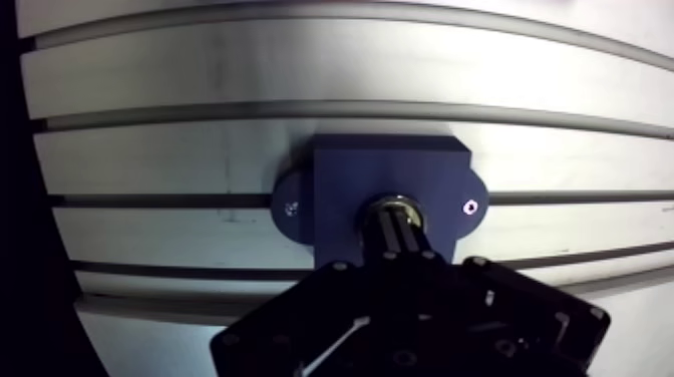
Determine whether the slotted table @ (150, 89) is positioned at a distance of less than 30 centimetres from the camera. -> yes
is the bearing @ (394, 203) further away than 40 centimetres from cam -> no
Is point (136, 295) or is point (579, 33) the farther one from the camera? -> point (136, 295)
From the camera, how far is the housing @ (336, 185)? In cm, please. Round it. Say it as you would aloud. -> eighteen centimetres
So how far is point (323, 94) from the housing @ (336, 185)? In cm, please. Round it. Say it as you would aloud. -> five centimetres
